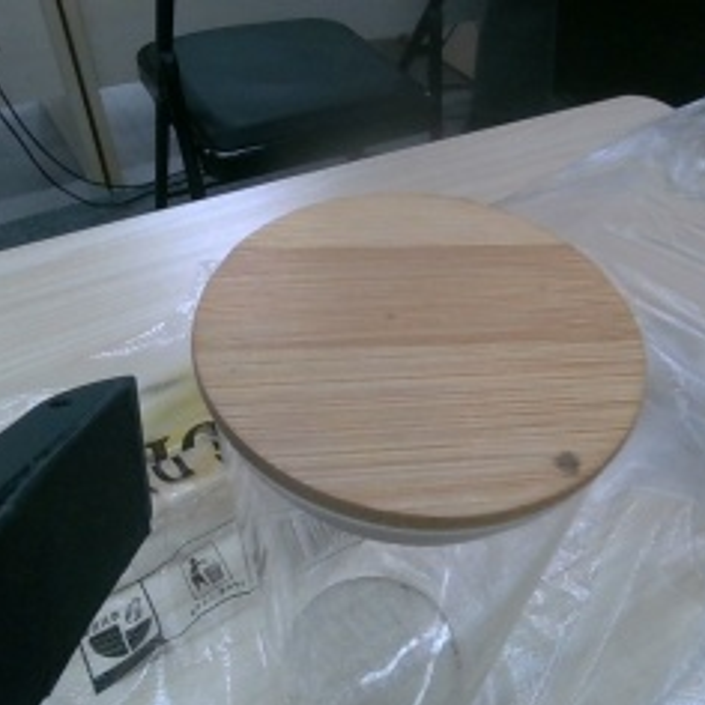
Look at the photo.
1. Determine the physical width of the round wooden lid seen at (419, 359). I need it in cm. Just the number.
6.5
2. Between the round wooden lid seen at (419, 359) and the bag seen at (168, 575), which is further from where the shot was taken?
bag
